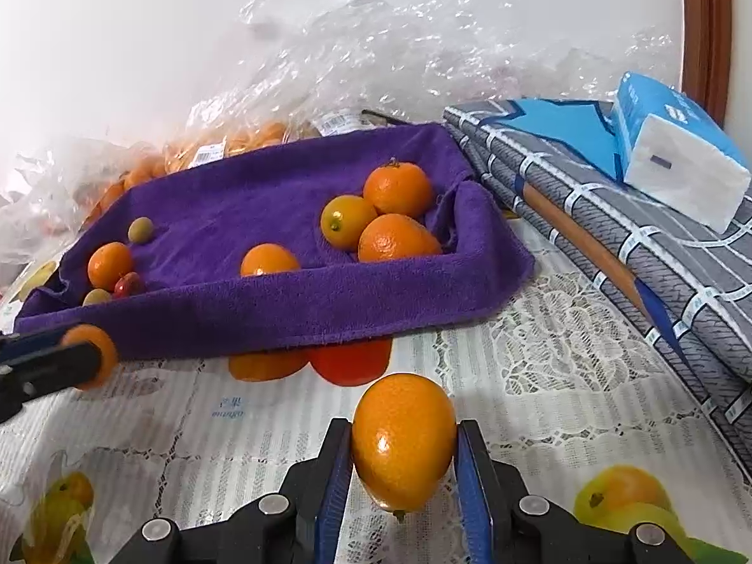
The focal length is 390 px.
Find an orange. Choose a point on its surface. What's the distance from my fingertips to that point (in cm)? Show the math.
Where the fingertips would meet: at (407, 438), depth ≈ 12.9 cm
Orange: at (404, 422), depth ≈ 10.7 cm
Ahead = object depth - fingertip depth = 10.7 - 12.9 = -2.2 cm
Right of the fingertips ≈ -0.1 cm
Down from the fingertips ≈ -1.1 cm
Total distance = sqrt(ahead^2 + right^2 + down^2) = sqrt((-2.2)^2 + (-0.1)^2 + (-1.1)^2) = 2.5 cm
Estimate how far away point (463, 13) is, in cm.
34.6
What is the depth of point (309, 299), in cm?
16.7
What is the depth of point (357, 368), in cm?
17.3
